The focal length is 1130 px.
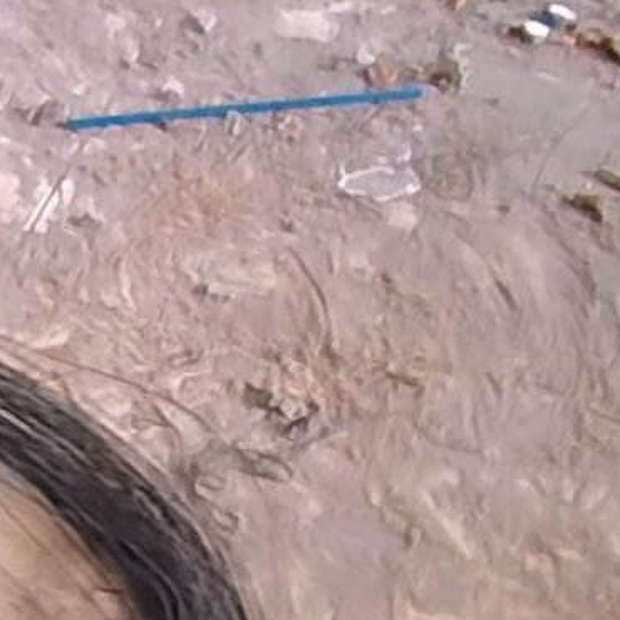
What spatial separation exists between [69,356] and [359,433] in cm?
16.0

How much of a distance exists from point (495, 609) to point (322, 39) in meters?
0.54

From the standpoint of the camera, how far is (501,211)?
0.74m

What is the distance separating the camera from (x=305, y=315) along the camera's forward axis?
2.142 feet

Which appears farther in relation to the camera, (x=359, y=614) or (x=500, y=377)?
(x=500, y=377)

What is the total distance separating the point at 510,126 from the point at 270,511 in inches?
15.64

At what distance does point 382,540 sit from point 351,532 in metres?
0.01

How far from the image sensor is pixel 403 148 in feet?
2.62

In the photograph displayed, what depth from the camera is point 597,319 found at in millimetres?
666

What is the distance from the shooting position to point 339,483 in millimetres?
559

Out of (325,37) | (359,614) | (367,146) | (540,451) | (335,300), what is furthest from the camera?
(325,37)

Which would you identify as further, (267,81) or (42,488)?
(267,81)

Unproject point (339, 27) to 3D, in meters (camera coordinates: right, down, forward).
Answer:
(0.024, -0.235, 0.935)

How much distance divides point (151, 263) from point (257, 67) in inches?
10.39

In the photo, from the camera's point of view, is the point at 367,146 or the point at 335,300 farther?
the point at 367,146

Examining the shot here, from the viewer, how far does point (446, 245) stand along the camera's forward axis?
715 millimetres

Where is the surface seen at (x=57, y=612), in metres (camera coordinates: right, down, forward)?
(-0.110, 0.131, 0.489)

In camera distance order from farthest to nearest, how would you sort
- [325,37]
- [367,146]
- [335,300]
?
[325,37]
[367,146]
[335,300]

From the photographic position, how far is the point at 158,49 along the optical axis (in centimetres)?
88.8

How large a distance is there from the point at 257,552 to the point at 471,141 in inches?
15.31

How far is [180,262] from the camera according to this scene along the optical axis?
2.236ft

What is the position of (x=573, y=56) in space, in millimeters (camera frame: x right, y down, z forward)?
(207, -201, 911)

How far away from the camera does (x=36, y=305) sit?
644mm
